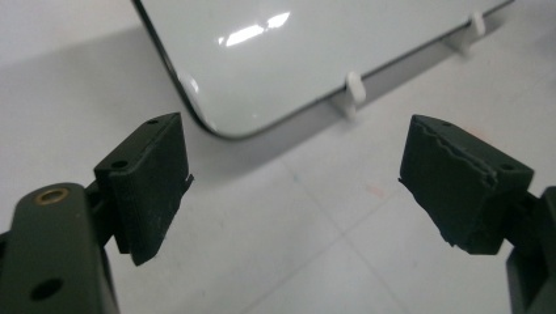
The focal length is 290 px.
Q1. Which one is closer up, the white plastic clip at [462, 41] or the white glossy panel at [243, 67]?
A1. Looks like the white glossy panel.

